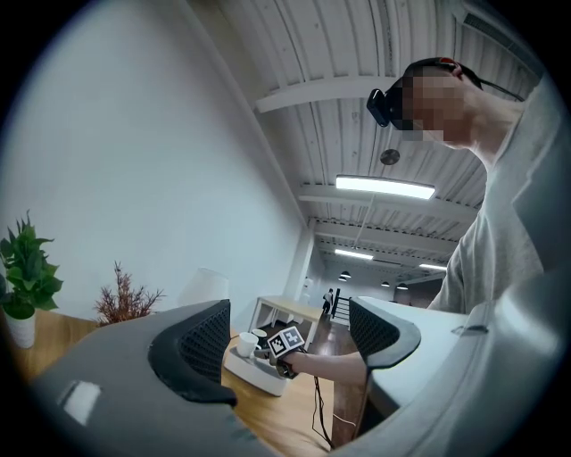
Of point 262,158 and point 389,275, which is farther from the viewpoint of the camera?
point 389,275

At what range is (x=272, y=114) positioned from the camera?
53.63 inches

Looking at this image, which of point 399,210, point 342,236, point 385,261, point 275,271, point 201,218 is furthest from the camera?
point 385,261

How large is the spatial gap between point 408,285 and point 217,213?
237.64 inches

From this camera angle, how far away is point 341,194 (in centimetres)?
213.5

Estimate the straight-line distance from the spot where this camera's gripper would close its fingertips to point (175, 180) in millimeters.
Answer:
1144

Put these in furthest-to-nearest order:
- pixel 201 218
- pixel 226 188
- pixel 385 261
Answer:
pixel 385 261, pixel 226 188, pixel 201 218

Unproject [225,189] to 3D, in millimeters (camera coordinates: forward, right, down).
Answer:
(1216, -610, -389)

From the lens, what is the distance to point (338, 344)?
2147mm

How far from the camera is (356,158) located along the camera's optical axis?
1.61m

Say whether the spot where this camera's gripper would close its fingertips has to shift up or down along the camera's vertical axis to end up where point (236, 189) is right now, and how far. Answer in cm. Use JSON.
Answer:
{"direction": "up", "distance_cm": 47.7}

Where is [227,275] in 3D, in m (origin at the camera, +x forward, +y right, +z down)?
(1.363, -0.656, 0.504)

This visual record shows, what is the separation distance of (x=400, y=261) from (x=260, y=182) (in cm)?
490.2

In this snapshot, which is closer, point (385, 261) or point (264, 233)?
point (264, 233)

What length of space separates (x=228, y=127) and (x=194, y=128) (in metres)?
0.38

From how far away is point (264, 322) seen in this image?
2.15m

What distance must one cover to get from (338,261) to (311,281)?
157.9cm

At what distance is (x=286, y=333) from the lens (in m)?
0.34

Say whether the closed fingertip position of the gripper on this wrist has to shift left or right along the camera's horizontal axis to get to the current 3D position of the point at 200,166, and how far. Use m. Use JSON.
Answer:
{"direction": "left", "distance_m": 0.731}

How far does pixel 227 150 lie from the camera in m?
1.14

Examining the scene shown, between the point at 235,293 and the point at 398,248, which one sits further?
the point at 398,248

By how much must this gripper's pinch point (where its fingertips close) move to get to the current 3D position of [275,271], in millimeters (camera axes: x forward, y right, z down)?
(2272, -237, 720)

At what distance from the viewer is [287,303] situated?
2.12 metres

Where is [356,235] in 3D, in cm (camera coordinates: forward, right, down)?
(316.6, 172.3, 14.4)

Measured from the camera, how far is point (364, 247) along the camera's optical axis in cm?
415.2

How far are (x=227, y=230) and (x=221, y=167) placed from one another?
629 millimetres

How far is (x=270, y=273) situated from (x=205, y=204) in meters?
1.59
